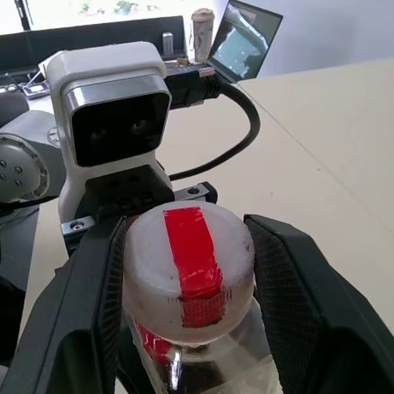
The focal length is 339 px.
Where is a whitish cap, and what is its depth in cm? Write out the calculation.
Position in the image: (186, 264)
Opposite edges: (189, 202), (189, 343)
Size in the image = 343 − 202 = 141 px
Actual size ≈ 3.9 cm
Distance from the camera = focal length × actual size ÷ size in the image = 339 × 3.9 ÷ 141 = 9.4 cm
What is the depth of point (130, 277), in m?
0.088
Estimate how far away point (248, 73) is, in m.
0.967
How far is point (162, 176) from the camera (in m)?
0.166
